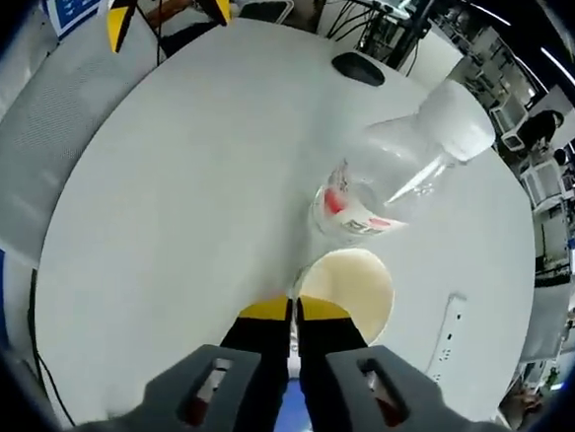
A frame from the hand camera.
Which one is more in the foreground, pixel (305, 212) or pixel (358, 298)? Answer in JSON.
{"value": "pixel (358, 298)"}
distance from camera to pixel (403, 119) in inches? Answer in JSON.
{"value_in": 3}
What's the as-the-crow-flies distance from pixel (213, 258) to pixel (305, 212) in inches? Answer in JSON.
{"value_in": 4}
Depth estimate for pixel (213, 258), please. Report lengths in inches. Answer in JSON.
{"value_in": 7}
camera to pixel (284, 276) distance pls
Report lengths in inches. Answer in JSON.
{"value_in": 8}
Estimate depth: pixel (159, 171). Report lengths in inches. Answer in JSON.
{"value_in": 8}
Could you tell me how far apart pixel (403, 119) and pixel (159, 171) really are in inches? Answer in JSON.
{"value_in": 9}
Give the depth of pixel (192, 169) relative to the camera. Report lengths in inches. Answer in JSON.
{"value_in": 8}
